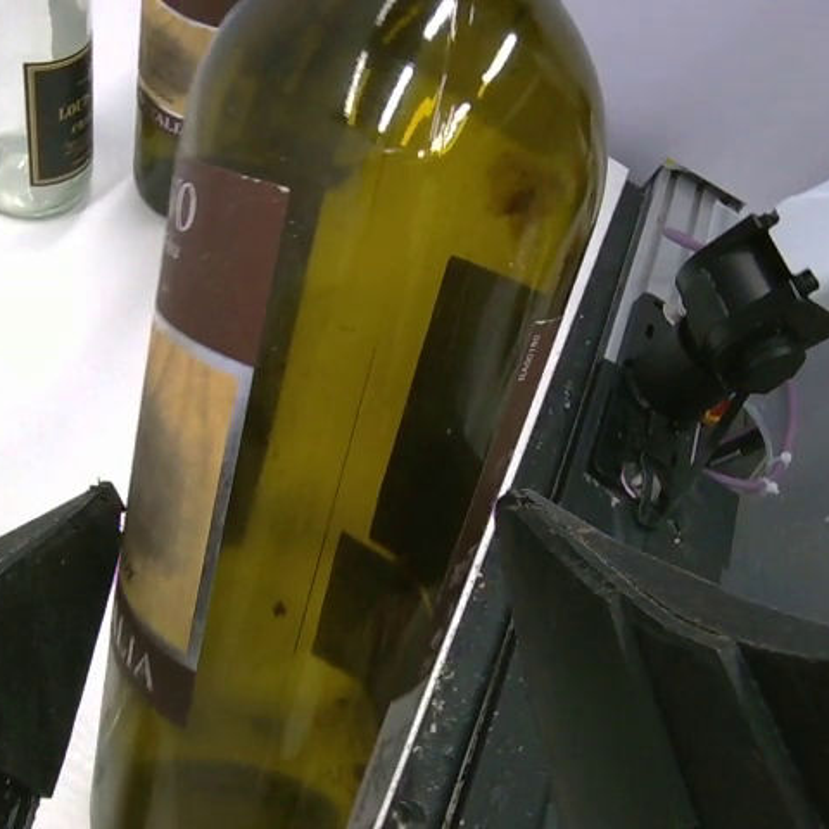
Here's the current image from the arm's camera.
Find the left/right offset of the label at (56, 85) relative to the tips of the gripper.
Left: 14 cm

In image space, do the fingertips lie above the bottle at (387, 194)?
No

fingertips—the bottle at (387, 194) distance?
About 8 cm

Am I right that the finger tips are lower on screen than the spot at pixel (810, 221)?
Yes

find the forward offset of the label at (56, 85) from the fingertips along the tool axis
About 28 cm

